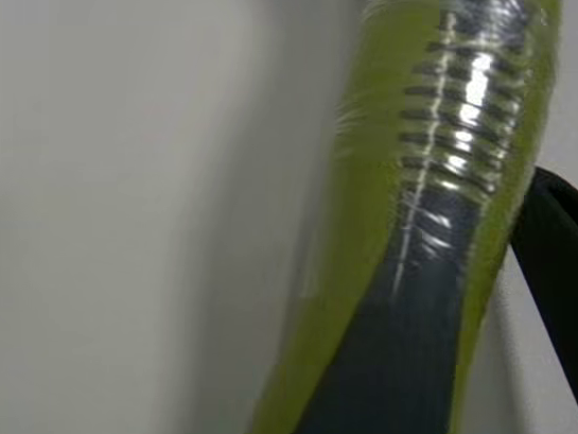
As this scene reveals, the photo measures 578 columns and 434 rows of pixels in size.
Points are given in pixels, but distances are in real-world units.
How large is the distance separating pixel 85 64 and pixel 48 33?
1.1 cm

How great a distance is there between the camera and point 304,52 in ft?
0.47

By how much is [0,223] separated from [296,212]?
5.5cm

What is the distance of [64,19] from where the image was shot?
13.7 centimetres

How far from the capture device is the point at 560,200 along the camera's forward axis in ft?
0.38

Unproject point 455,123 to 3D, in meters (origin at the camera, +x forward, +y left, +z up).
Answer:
(0.102, -0.023, 0.013)

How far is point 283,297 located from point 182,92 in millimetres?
46

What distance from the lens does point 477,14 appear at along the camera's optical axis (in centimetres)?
10.6

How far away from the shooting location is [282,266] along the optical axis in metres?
0.13

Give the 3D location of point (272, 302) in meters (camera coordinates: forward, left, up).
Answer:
(0.123, 0.003, -0.015)

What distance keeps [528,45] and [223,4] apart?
6.6cm

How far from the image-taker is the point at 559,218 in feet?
0.36

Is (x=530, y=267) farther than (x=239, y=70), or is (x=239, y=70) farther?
(x=239, y=70)

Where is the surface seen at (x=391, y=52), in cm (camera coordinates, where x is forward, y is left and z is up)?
(10.7, -1.5, 2.5)

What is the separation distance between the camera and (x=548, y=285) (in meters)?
0.11

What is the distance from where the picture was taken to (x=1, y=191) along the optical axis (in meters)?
0.12

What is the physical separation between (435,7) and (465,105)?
1.6 centimetres

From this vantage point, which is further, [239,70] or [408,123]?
[239,70]

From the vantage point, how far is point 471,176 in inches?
3.96

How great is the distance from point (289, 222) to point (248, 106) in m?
0.03
